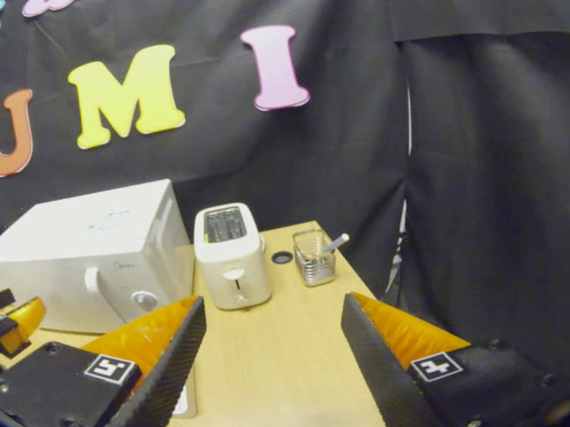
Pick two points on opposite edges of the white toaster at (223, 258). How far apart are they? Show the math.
Physical size ≈ 12.5 cm
Edge pixels: (197, 263), (265, 251)
Size in the image = √((265 - 197)² + (263 - 251)²) = 69 px
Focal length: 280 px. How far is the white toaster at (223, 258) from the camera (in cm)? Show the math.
Distance = focal length × physical size / size in the image = 280 × 12.5 / 69 = 50.7 cm
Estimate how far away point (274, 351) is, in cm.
40.7
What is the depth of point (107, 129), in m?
0.73
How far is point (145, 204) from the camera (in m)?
0.49
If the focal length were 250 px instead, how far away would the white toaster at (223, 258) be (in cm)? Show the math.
Distance = focal length × physical size / size in the image = 250 × 12.5 / 69 = 45.3 cm
